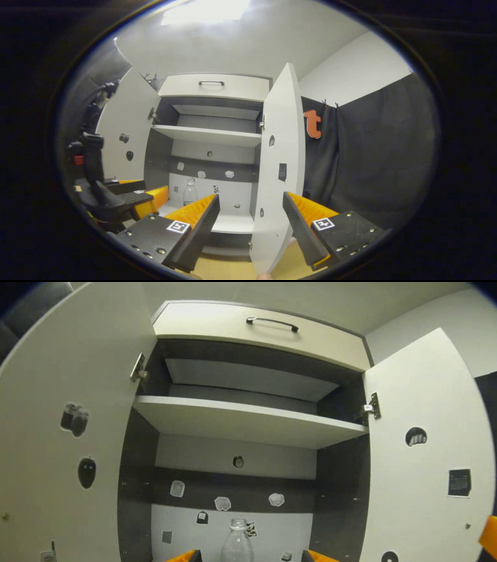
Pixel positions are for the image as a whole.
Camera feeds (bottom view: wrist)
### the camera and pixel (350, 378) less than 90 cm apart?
Yes

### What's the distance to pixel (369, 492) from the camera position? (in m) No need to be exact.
0.34

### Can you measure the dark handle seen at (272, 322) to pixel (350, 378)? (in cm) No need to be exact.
24

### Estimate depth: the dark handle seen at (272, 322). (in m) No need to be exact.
0.41

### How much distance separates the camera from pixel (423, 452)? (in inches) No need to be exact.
9

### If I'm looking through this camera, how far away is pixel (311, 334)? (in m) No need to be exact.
0.42

